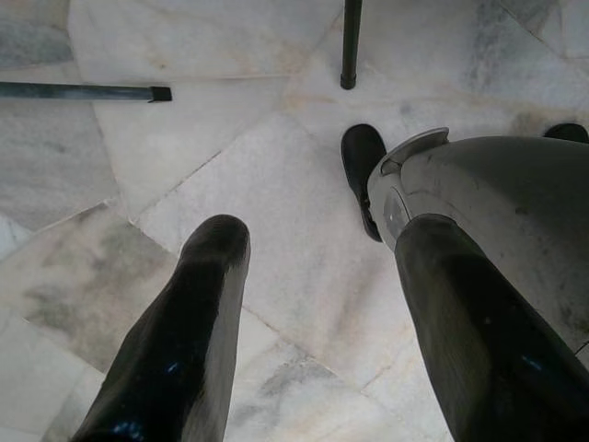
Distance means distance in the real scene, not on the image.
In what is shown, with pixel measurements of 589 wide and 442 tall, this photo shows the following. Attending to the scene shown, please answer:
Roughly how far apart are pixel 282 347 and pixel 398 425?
0.850 ft

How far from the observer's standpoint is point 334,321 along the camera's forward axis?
0.632 meters

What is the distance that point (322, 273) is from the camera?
619 millimetres

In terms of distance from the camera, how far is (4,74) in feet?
1.904

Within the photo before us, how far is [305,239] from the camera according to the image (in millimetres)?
612

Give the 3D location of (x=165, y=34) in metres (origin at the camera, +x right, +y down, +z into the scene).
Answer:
(-0.201, -0.288, 0.559)

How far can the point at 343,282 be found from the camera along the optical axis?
618 millimetres

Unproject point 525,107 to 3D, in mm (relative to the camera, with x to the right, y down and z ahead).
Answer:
(349, -174, 553)

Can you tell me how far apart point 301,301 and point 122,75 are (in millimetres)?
468

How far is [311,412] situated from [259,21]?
2.204 ft

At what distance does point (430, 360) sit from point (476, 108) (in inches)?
22.55

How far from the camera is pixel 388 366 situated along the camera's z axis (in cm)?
64.0

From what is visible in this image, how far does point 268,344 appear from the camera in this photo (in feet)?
2.131

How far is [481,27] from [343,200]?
32.4 cm

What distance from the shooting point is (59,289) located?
660 millimetres

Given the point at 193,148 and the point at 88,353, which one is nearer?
the point at 193,148

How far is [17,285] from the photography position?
2.179 feet

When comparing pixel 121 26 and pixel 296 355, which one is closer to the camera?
pixel 121 26

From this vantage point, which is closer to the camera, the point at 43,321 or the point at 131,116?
the point at 131,116

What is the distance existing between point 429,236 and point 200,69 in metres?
0.565

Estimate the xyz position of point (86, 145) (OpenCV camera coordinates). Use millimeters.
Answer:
(-345, -124, 598)
